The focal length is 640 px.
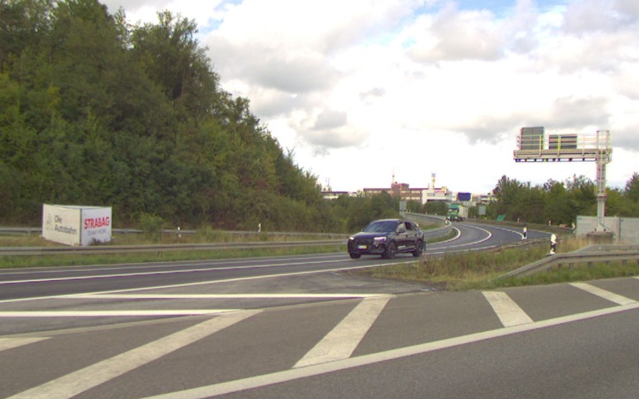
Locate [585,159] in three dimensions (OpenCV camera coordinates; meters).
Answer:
(17.61, -2.55, 45.33)

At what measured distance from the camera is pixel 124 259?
27.4 m

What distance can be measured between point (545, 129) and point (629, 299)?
34.5 m

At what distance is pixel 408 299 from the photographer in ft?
44.2

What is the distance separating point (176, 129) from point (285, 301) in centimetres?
5131

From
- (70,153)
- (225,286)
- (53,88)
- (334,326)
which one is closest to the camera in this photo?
(334,326)

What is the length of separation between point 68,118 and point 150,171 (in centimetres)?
1064

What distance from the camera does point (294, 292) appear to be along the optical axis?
14.3 meters

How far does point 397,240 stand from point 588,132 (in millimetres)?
22420

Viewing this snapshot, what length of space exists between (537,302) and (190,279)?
820 cm

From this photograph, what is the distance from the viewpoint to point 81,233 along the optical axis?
29.7 metres

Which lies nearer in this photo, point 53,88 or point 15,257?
point 15,257

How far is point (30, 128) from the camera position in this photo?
50464mm

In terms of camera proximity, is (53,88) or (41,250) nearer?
(41,250)

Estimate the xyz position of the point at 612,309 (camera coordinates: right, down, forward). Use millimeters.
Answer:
(5249, 1934, 12217)

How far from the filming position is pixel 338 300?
42.8ft

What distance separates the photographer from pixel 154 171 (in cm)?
5524

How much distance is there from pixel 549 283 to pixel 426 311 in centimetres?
729

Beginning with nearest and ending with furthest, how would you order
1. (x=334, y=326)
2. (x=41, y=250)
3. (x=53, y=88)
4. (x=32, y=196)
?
(x=334, y=326)
(x=41, y=250)
(x=32, y=196)
(x=53, y=88)

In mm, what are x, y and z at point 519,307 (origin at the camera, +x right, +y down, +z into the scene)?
(3677, 1958, 12392)

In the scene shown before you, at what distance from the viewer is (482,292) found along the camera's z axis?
1513cm

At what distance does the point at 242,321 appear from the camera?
33.1 ft

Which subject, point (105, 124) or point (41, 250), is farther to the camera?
point (105, 124)
